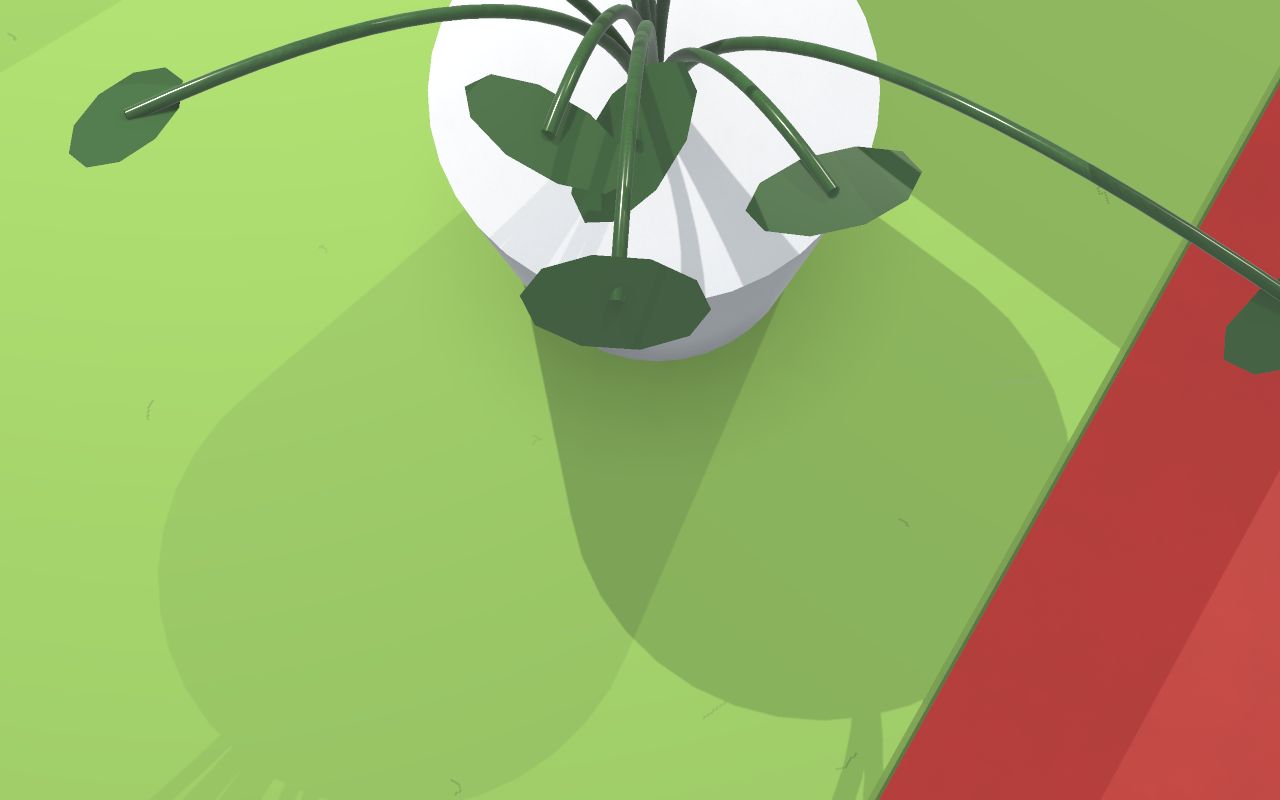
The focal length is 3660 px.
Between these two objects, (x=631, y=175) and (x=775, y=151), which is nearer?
(x=631, y=175)

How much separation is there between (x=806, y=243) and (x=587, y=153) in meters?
0.17

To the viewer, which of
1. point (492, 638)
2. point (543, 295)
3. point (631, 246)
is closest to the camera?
point (543, 295)

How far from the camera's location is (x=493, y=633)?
1.19 metres

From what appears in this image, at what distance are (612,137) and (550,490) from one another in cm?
27.7

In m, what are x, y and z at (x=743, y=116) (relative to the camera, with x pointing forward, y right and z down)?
(1.107, 0.031, -0.086)

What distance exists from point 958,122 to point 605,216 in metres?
0.31

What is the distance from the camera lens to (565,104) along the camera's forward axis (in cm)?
93.9

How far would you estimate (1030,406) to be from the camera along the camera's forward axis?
1208 millimetres

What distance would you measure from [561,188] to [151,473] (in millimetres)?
194

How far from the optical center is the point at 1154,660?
2.13m

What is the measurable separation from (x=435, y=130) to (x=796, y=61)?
0.11m

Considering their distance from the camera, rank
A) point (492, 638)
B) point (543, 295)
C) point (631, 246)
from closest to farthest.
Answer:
point (543, 295) → point (631, 246) → point (492, 638)

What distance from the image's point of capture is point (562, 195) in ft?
3.61

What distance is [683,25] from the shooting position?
43.93 inches

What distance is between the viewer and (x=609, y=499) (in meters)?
1.20

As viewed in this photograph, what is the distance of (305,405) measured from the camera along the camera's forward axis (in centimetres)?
121.2

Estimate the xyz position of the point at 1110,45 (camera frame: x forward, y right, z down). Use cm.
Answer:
(124.5, 16.0, -12.1)

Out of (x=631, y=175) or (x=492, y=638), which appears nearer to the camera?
(x=631, y=175)

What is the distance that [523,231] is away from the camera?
1097 mm

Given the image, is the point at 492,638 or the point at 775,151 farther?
the point at 492,638

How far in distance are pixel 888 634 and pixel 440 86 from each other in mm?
235

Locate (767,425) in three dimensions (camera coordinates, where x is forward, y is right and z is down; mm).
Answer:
(1208, 42, 8)
